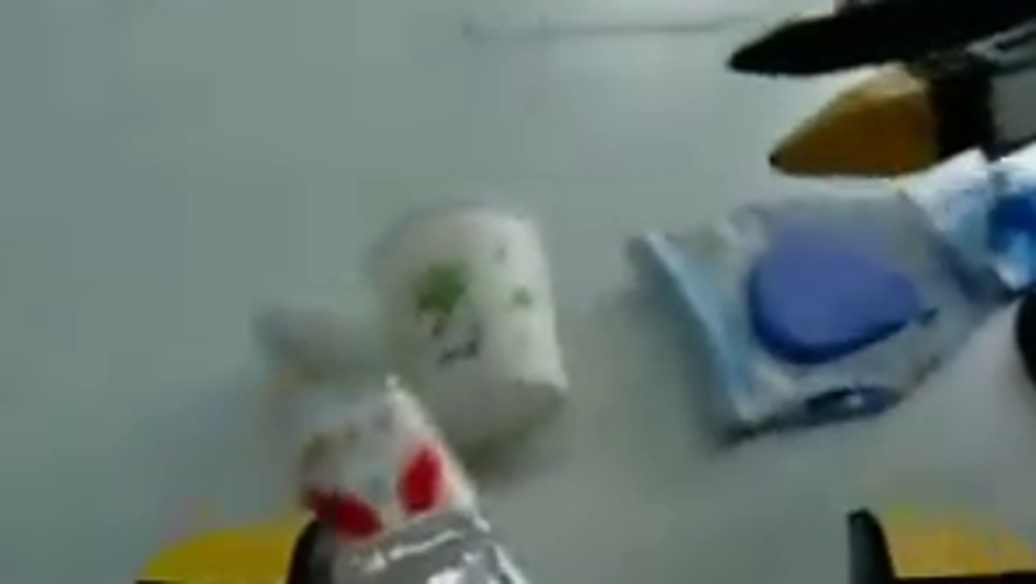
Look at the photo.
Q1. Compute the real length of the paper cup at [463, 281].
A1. 91 millimeters

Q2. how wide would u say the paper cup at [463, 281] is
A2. 61 millimeters

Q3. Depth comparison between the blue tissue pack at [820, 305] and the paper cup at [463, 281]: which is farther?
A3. The blue tissue pack

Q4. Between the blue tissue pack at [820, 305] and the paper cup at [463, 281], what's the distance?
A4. 191 millimeters

